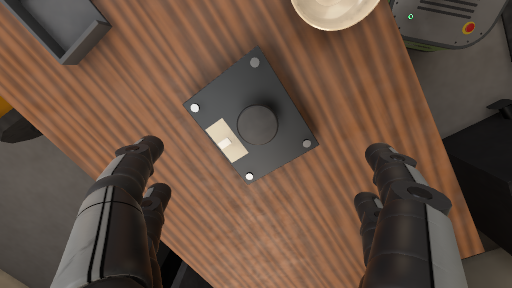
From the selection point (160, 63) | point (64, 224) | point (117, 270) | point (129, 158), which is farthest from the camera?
point (64, 224)

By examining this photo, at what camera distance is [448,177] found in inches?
17.53

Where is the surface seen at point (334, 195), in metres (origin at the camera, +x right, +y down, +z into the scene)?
(0.197, 0.129, 0.484)

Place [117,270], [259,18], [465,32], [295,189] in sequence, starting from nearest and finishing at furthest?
[117,270] < [259,18] < [295,189] < [465,32]

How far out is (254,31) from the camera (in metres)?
0.36

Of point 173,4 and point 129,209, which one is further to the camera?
point 173,4

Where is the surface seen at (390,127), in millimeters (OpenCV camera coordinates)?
(286, -35, 410)

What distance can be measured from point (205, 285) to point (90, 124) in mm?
1270

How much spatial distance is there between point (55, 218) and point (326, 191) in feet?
8.07

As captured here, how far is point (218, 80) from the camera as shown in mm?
353

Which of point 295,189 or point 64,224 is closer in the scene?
point 295,189

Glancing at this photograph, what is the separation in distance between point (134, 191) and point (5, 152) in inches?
95.29

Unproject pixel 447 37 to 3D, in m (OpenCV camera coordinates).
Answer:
(0.838, -0.466, 0.845)

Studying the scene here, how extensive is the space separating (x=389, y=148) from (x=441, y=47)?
1156 mm

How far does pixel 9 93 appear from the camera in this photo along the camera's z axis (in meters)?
0.44

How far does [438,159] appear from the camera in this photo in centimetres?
43.0

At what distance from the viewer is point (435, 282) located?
0.04 metres

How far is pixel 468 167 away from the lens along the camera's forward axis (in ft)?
3.49

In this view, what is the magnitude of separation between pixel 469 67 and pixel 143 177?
1686 millimetres

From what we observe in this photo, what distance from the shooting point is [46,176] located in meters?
1.59

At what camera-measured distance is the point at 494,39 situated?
1.04 metres

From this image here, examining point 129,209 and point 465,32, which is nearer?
point 129,209

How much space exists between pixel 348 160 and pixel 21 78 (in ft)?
2.45
